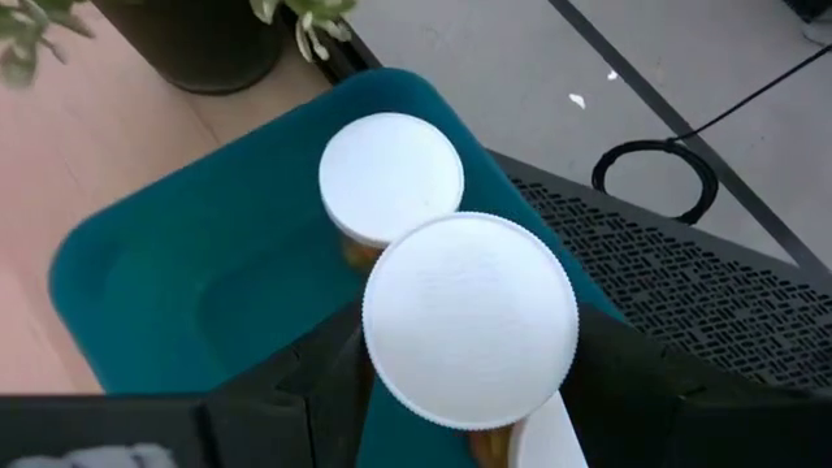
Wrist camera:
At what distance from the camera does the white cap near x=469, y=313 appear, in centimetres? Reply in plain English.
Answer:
Along the camera's viewing axis, the white cap near x=469, y=313 is 8.6cm out.
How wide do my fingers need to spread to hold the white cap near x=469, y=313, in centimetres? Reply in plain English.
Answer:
The white cap near x=469, y=313 is approximately 4.4cm in width.
